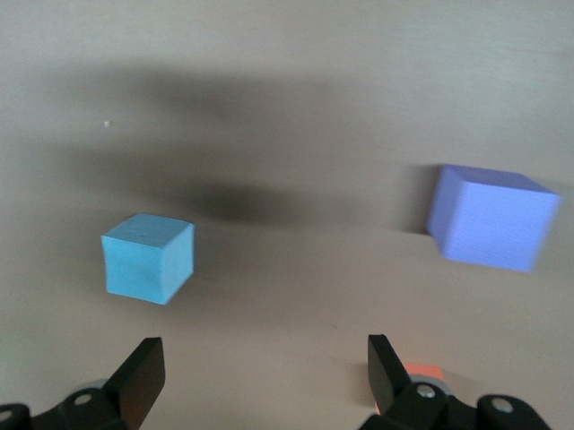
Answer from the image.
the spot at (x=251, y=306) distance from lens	37.8cm.
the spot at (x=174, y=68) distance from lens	29.7cm.
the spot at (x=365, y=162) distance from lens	29.9cm.
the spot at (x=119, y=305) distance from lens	40.9cm.
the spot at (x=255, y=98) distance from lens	29.5cm.
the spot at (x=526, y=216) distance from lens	23.8cm.
